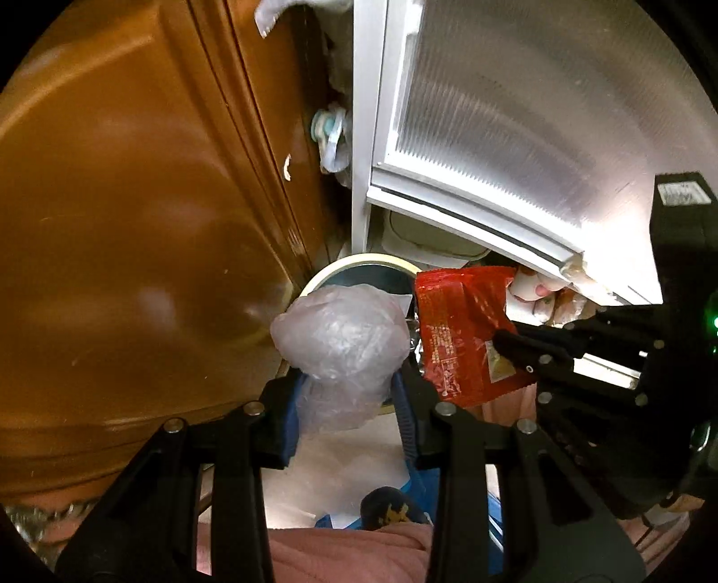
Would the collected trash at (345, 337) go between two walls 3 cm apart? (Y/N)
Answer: N
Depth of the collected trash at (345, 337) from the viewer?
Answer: I'd estimate 10.3 cm.
